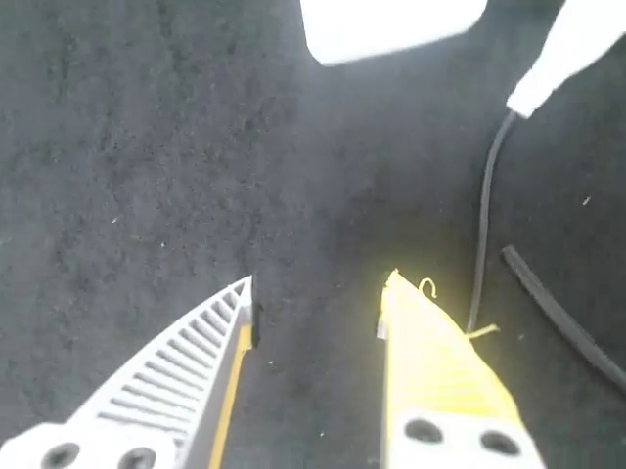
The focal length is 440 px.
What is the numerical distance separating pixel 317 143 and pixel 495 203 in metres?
0.061

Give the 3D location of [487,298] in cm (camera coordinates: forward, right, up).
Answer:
(14.8, 6.2, -2.3)

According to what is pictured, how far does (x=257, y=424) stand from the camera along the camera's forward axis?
167mm

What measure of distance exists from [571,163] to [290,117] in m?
0.089

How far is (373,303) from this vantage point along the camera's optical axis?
0.154 meters

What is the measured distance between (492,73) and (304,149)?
0.063m

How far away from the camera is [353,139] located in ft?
0.480

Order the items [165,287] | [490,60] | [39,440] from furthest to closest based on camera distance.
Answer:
1. [165,287]
2. [490,60]
3. [39,440]

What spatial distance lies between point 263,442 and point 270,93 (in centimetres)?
12.7

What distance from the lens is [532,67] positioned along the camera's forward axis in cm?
13.6

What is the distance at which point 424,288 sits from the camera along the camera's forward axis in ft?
0.494

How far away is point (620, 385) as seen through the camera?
0.147 m

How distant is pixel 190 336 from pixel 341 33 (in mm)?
103

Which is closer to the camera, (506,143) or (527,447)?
(527,447)

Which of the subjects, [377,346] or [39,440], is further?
[377,346]

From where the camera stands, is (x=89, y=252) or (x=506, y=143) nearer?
(x=506, y=143)

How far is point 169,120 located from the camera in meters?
0.155

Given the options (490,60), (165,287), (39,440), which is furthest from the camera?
(165,287)

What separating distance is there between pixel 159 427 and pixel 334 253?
87 mm

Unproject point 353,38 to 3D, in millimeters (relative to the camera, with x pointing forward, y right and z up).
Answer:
(142, 16, 60)

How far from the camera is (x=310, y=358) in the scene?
0.524 ft

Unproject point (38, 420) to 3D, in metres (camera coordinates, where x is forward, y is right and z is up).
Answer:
(0.180, -0.106, -0.078)

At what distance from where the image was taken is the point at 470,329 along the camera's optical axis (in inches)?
5.93
